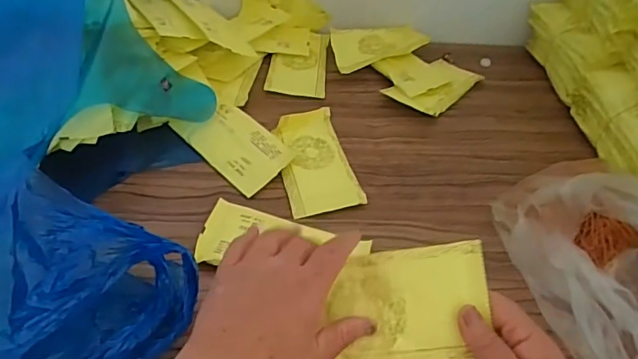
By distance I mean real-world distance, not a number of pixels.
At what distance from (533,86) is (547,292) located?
406mm

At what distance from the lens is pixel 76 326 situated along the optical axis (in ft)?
1.396

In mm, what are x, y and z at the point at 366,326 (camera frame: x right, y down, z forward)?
(34, 104, 348)

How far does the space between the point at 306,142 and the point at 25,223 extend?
32.8 cm

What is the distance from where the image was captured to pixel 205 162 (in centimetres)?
59.5

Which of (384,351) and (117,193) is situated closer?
(384,351)

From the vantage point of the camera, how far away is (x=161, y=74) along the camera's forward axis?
0.616 metres

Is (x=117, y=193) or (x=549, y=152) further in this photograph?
(x=549, y=152)

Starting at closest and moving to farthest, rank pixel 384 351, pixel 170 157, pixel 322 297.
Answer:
pixel 322 297 → pixel 384 351 → pixel 170 157

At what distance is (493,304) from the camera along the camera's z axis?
0.351 metres

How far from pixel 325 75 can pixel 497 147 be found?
27.0cm

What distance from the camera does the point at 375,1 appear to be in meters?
1.433

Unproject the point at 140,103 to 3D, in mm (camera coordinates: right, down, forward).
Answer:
(-211, -89, 579)

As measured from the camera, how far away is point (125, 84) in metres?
0.575

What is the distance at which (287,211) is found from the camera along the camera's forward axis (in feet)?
1.797

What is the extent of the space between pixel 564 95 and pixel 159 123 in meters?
0.576

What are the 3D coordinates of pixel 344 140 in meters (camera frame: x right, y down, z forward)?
(0.034, -0.052, 0.653)

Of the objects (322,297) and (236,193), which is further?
(236,193)

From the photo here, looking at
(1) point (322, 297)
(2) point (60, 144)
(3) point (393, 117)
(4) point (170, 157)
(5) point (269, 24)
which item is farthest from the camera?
(5) point (269, 24)

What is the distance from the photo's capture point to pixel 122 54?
579 mm

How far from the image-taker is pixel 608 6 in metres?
0.654

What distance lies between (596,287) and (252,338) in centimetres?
32.9

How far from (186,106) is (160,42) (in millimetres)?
121
